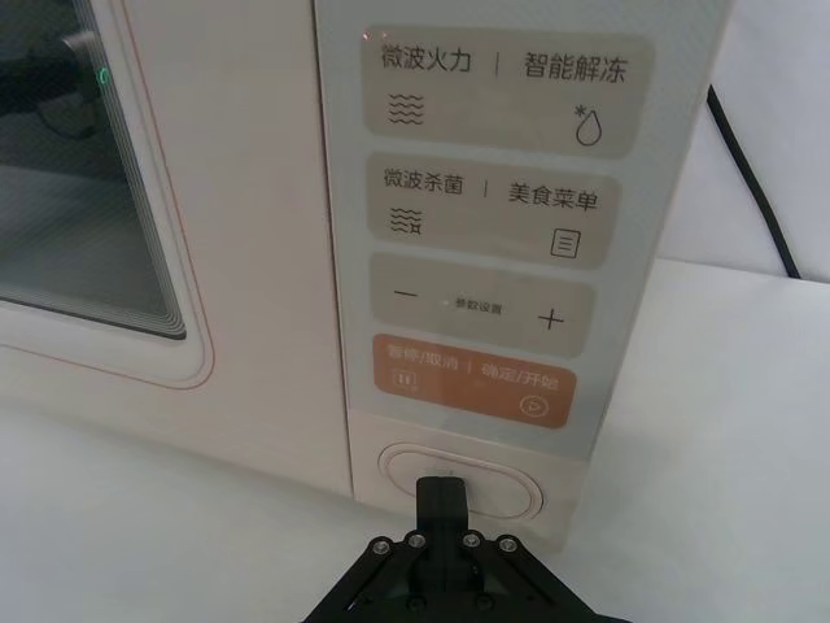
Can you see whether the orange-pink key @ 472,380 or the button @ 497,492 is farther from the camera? It would be the button.
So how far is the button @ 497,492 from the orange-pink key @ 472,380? Estimated: 5 cm.
